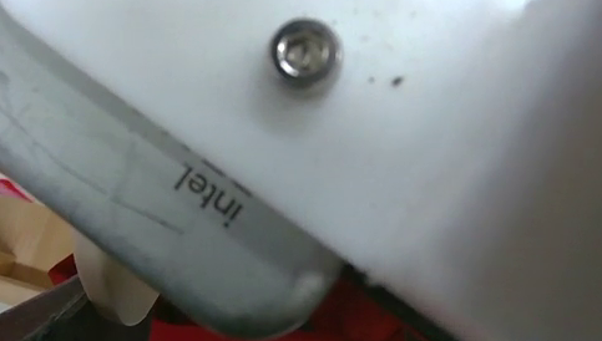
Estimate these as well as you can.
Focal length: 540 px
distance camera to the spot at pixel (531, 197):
38 mm
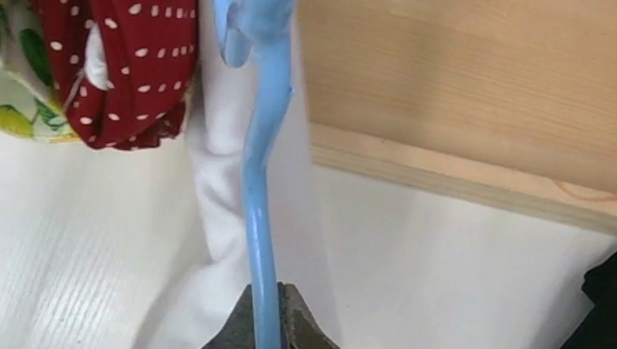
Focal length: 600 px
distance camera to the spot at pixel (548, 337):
451 mm
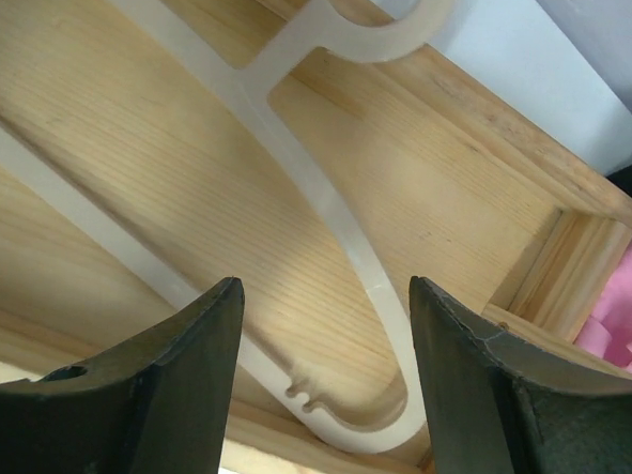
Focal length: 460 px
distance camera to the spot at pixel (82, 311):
250 mm
